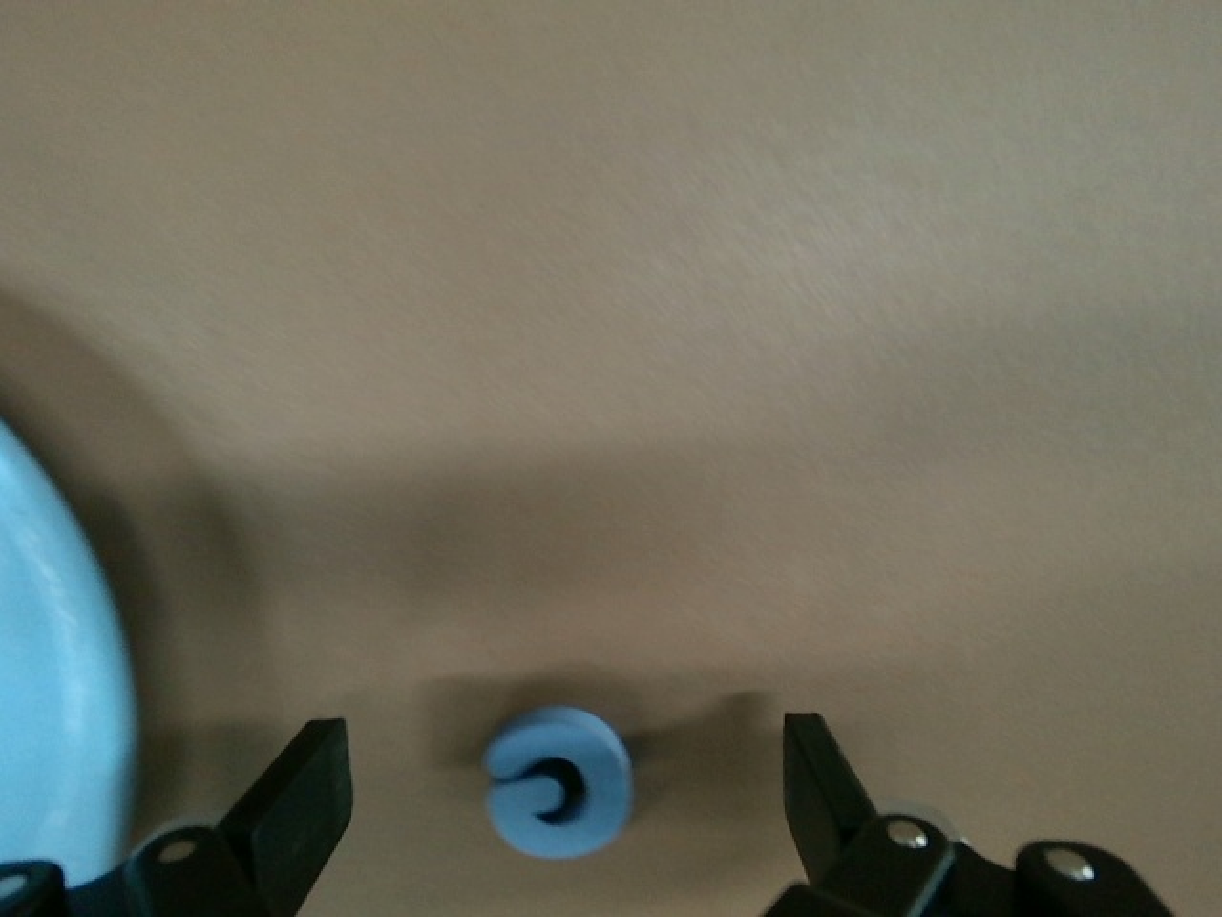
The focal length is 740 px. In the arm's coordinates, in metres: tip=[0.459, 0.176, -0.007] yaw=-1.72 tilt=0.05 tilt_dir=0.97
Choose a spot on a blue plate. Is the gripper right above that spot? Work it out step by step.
Blue plate: pixel (65, 673)
Spot straight below the gripper: (566, 730)
Error right in the image ≈ -0.103 m
Error up in the image ≈ 0.019 m
Image right, in the arm's axes = (cos(yaw), sin(yaw)) = (cos(-1.72), sin(-1.72)) = (-0.149, -0.989)
Image up, in the arm's axes = (-sin(yaw), cos(yaw)) = (0.989, -0.149)
Move = error right × image right + error up × image up = -0.103 × (-0.149, -0.989) + 0.019 × (0.989, -0.149) = (0.034, 0.099) m
Goal = tip + move = (0.459, 0.176) + (0.034, 0.099) = (0.493, 0.275) m
Distance to move = √(0.034² + 0.099²) = 0.105 m
Lined up (within 0.02 m)? 0.105 ≥ 0.02, so no
